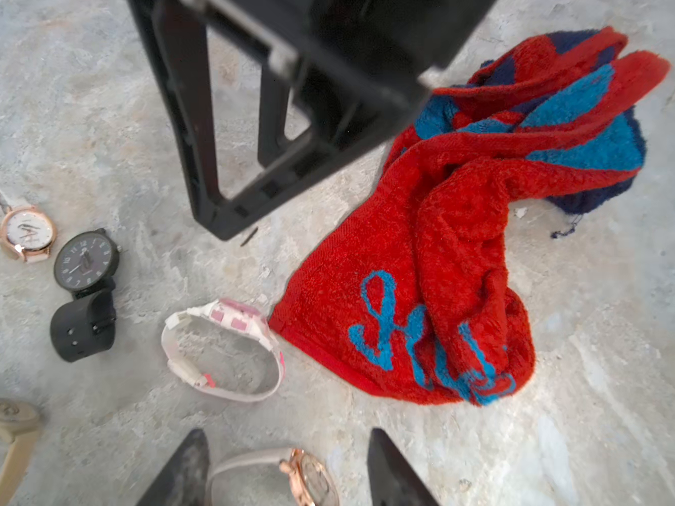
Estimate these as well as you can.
Query: The white strap located at (239, 318): how wide?
A) 0.382 metres B) 0.116 metres C) 0.064 metres D) 0.211 metres
Result: C) 0.064 metres
Query: please estimate depth for the white strap located at (239, 318)
A) 0.127 metres B) 0.191 metres
Result: B) 0.191 metres
